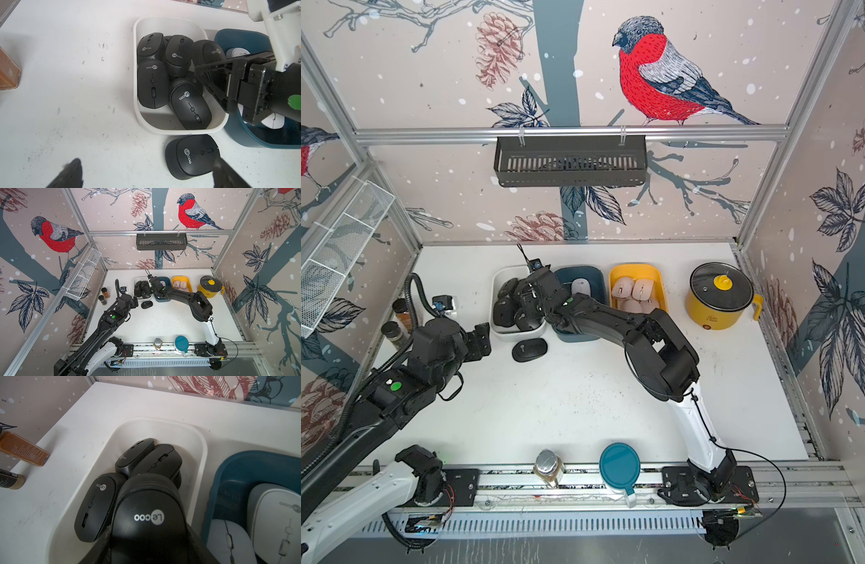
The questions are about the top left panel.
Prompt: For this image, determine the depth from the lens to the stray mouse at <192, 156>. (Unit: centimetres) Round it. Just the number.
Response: 27

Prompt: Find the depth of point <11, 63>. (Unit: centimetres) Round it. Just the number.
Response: 27

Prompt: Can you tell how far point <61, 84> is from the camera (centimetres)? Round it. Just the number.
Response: 31

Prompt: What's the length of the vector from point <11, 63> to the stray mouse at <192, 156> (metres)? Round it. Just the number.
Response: 0.35

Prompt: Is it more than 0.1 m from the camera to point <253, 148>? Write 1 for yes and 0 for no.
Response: 1

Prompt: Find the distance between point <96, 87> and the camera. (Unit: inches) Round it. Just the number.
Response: 13

